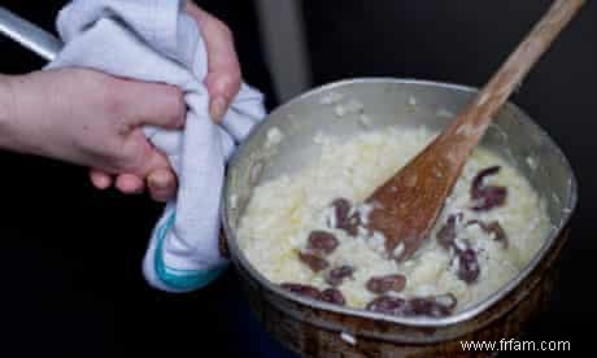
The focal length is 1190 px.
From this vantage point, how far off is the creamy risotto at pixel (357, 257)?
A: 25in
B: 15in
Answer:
A
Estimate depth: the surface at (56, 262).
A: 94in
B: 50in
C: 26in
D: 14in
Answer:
C
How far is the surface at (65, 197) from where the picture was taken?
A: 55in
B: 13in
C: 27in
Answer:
C
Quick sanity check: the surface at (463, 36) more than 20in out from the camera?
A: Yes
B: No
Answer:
A
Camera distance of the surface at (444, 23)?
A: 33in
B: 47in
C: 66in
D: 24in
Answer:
A
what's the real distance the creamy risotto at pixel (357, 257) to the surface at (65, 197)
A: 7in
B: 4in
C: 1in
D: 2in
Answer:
A
